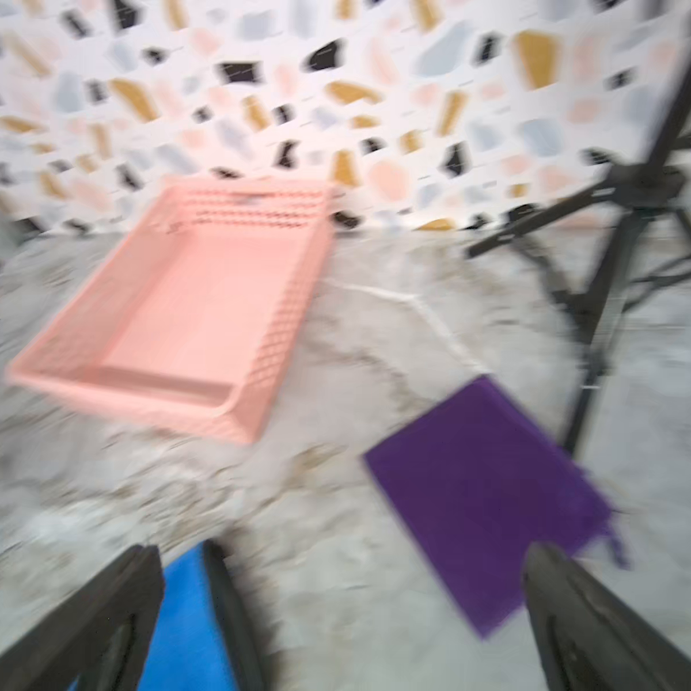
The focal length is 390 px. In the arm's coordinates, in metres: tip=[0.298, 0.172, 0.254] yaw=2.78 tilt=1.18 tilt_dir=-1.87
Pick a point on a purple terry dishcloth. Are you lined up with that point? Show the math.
Purple terry dishcloth: pixel (486, 488)
Going straight down, the gripper lands at: (403, 655)
Gap right in the picture ≈ 0.081 m
Gap up in the picture ≈ 0.106 m
Picture right, in the arm's axes = (cos(yaw), sin(yaw)) = (cos(2.78), sin(2.78)) = (-0.935, 0.354)
Picture up, in the arm's axes = (-sin(yaw), cos(yaw)) = (-0.354, -0.935)
Move = gap right × picture right + gap up × picture up = 0.081 × (-0.935, 0.354) + 0.106 × (-0.354, -0.935) = (-0.113, -0.070) m
New position = tip + move = (0.298, 0.172) + (-0.113, -0.070) = (0.185, 0.102) m
Distance to move = √((-0.113)² + (-0.070)²) = 0.133 m
Lined up (within 0.02 m)? 0.133 ≥ 0.02, so no
